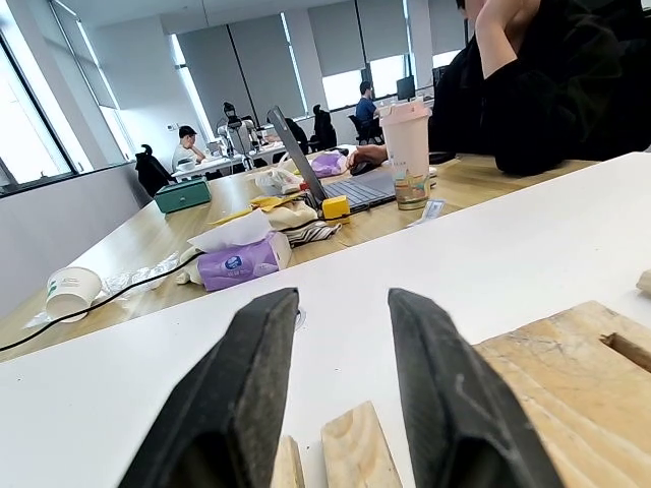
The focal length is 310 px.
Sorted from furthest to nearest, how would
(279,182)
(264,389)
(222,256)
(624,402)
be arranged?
(279,182) → (222,256) → (624,402) → (264,389)

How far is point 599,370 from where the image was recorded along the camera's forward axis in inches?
6.60

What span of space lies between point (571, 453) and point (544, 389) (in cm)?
3.5

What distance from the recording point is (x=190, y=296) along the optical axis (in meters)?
0.45

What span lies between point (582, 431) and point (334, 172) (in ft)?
3.16

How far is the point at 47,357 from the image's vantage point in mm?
357

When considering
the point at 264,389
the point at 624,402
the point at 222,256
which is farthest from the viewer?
the point at 222,256

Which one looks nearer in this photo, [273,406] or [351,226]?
[273,406]

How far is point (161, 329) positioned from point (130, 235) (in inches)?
24.55

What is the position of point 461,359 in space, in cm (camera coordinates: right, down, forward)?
(2.6, 1.9, 6.3)

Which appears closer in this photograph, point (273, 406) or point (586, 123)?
point (273, 406)

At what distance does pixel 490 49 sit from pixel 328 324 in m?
0.66

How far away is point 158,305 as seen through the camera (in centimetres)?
44.5

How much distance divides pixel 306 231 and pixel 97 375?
335mm

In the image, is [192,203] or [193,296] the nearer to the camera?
[193,296]

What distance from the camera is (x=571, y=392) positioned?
161 mm

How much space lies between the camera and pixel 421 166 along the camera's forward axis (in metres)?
0.55

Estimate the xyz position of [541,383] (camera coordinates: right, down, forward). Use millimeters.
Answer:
(114, 65, 170)

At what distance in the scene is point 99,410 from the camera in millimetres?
265

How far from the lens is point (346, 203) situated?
571 mm

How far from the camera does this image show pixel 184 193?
1.03 metres

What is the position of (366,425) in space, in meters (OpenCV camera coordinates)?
(0.019, 0.095, 0.184)

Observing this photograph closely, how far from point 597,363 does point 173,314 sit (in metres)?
0.40
